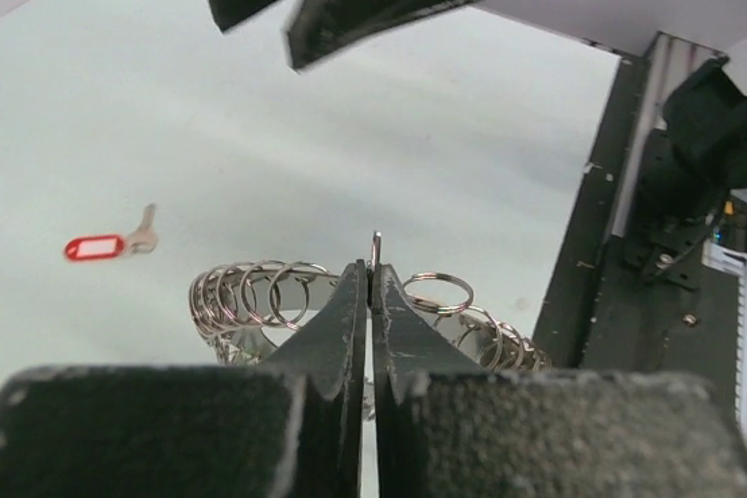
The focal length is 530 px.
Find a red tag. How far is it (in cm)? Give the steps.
Pixel: (88, 249)
Opposite edges: (65, 250), (124, 245)
Size in pixels = √((124 - 65)² + (250 - 245)²) = 59 px
Real size ≈ 4.9 cm
Distance from the camera = focal length · real size / size in pixels = 530 · 4.9 / 59 = 44.0 cm
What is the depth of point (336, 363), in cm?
8.1
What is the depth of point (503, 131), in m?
0.582
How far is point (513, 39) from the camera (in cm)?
68.7
